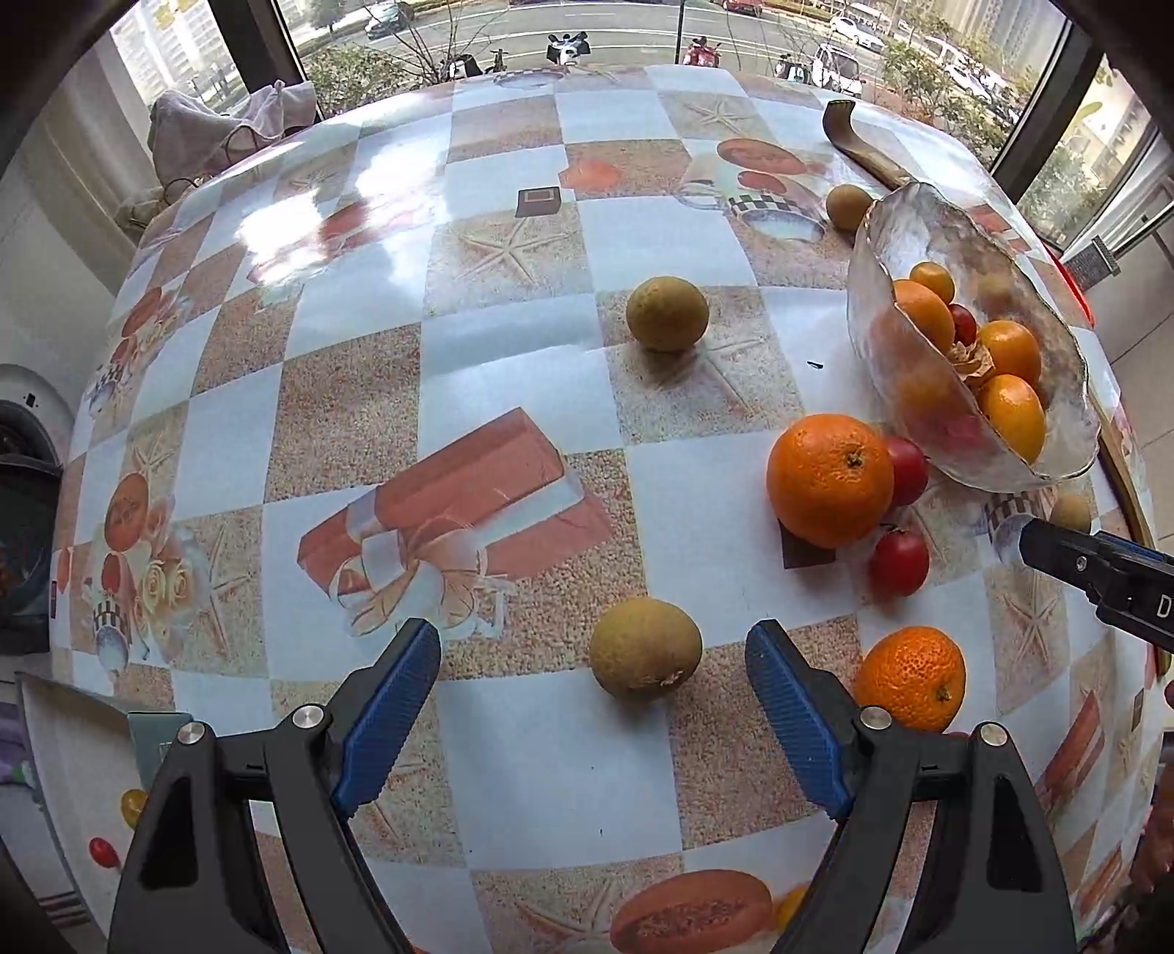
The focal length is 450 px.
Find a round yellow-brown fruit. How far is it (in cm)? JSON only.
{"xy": [646, 643], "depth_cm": 10.0}
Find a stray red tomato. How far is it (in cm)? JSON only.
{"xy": [955, 310], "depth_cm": 13.4}
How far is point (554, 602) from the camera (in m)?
0.126
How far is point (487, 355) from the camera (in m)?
0.149
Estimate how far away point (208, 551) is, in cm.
13.1
